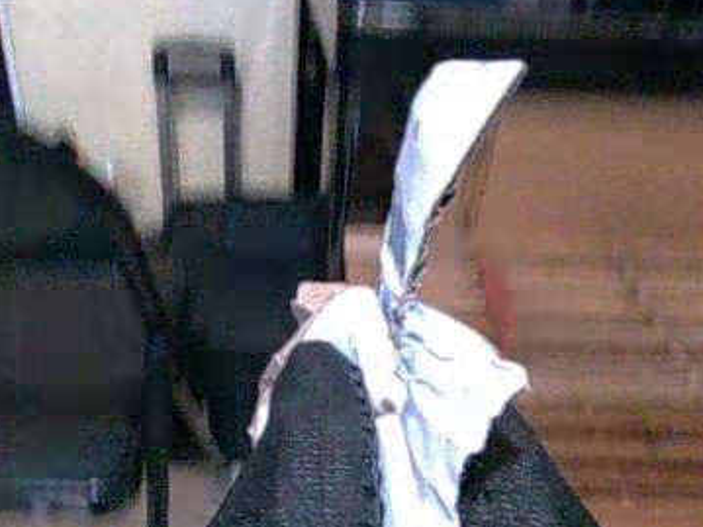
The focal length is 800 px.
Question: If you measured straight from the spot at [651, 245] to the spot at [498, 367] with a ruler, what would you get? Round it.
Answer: That's roughly 84 cm.

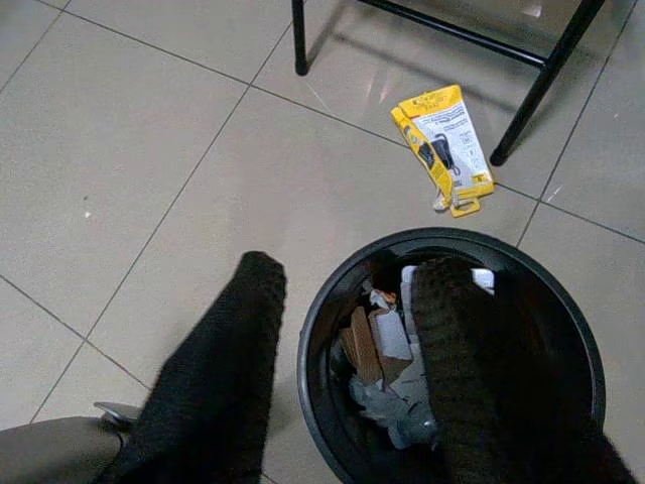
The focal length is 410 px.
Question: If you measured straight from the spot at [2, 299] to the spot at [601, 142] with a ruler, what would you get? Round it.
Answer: That's roughly 105 cm.

